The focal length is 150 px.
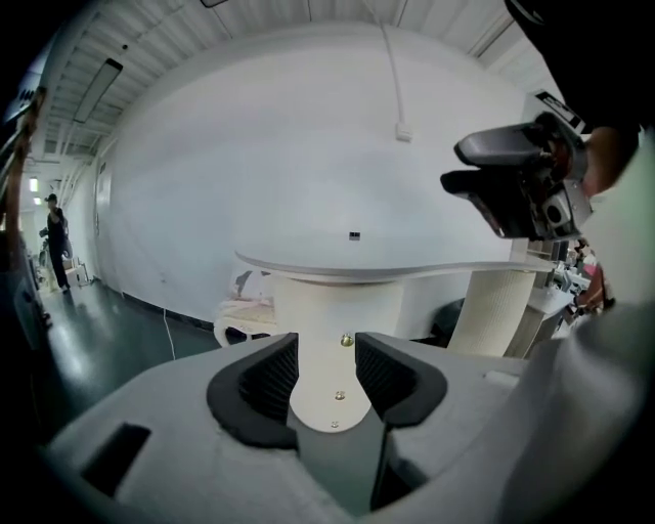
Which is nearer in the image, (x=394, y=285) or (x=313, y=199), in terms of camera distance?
(x=394, y=285)

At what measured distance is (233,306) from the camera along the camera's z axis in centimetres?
67.6

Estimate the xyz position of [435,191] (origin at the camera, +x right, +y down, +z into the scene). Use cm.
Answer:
(60.2, -38.3, 72.3)

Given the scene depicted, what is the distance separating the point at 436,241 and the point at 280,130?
42.16 inches

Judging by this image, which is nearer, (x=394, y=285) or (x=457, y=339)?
(x=394, y=285)

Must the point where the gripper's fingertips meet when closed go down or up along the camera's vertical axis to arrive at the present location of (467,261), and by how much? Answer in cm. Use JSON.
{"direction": "up", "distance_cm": 5.0}

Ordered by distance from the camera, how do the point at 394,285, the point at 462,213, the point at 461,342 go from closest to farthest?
the point at 394,285 < the point at 461,342 < the point at 462,213

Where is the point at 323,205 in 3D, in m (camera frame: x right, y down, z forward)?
(-0.020, -0.281, 0.764)

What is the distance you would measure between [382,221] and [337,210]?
0.242 metres

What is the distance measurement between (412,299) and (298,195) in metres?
0.875

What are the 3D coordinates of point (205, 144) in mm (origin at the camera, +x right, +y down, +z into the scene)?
(-791, -745, 697)

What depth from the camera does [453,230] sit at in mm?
760

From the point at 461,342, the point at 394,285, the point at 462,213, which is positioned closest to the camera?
the point at 394,285

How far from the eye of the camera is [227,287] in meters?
0.889

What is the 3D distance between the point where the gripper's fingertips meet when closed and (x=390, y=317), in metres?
0.264

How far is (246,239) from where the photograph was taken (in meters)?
0.819

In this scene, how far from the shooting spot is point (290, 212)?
30.60 inches

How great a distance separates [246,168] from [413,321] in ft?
4.472

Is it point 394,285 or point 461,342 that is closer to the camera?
point 394,285

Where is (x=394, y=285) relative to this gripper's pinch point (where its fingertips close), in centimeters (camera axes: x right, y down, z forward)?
(13.7, 0.1, 21.0)

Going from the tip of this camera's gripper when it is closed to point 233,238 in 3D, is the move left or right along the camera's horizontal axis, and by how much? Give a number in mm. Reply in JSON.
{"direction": "left", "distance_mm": 559}

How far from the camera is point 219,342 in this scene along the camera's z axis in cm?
64.9

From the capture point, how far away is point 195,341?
0.886 meters

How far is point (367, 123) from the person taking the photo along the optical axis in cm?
66.3

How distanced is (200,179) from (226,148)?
26.1cm

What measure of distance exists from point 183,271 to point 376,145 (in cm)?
149.5

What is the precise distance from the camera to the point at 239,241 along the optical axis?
82.2cm
